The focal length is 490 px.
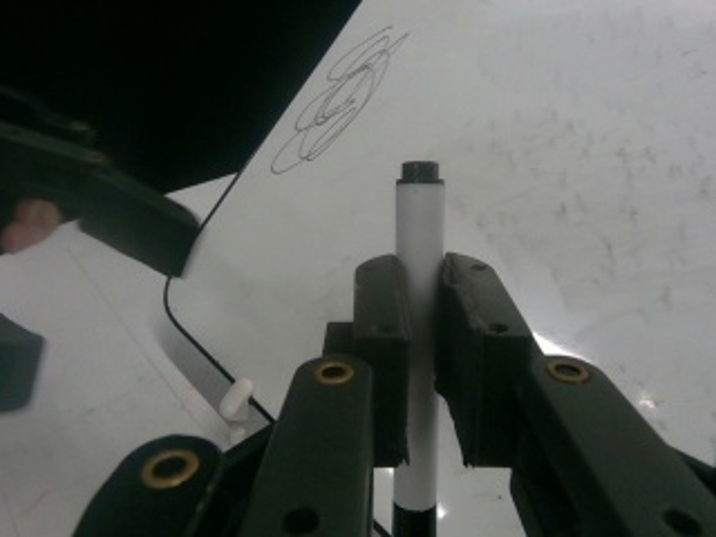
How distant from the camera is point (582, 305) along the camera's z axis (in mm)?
199

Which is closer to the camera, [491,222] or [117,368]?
[491,222]

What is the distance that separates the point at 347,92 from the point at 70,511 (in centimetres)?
28.2

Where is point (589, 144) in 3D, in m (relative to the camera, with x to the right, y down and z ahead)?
(0.109, -0.059, 0.224)

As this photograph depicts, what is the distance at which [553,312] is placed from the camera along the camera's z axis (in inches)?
8.02

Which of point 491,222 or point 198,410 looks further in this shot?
point 198,410

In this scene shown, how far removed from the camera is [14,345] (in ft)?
0.388

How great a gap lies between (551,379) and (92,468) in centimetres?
27.3

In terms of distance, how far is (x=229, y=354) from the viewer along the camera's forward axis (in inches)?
11.13

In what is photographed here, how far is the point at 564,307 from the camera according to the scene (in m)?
0.202

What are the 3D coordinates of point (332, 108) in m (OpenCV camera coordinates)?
(-0.017, -0.106, 0.322)

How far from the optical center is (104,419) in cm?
28.9

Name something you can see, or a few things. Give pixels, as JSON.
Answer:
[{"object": "marker", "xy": [419, 278]}]

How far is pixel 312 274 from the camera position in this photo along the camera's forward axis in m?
0.276

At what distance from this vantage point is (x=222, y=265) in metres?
0.315

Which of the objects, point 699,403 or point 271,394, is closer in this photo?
point 699,403

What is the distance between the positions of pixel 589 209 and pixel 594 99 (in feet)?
0.199

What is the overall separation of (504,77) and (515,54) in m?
0.015
